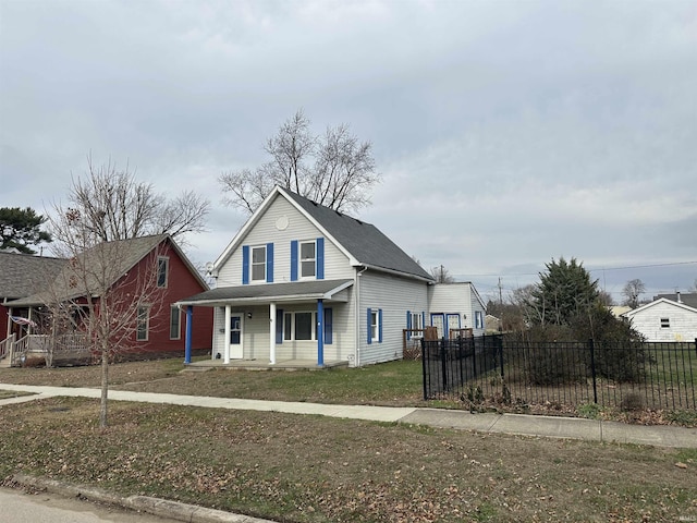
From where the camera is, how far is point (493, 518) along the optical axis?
448cm

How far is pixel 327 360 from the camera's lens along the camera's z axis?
63.8 ft

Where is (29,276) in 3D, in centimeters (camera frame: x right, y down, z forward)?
(-1850, 85, 2834)

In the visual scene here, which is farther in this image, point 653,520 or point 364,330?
point 364,330

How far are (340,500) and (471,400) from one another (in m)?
5.11

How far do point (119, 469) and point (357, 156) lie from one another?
113ft

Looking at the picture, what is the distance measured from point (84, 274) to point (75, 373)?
41.0 feet

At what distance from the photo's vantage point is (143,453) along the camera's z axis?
690cm

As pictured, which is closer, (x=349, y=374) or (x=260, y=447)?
(x=260, y=447)

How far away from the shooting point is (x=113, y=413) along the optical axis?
10.1 meters

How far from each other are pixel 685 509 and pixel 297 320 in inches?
665

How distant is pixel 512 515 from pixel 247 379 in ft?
39.5

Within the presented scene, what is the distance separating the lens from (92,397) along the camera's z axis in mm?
12703

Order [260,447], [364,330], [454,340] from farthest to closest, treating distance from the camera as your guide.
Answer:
1. [364,330]
2. [454,340]
3. [260,447]

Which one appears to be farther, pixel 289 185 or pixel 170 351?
pixel 289 185

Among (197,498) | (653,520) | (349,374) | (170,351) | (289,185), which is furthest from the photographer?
(289,185)

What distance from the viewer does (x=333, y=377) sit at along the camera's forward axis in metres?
15.3

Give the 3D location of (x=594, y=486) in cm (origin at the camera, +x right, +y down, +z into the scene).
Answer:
(259, 237, 515)

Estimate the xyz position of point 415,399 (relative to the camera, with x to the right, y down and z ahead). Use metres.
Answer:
(1.46, 3.01, 10.66)

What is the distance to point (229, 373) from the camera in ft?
58.0

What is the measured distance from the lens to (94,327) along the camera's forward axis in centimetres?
905

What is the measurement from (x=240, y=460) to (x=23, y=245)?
4318 cm

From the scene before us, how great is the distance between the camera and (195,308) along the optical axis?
2973 cm
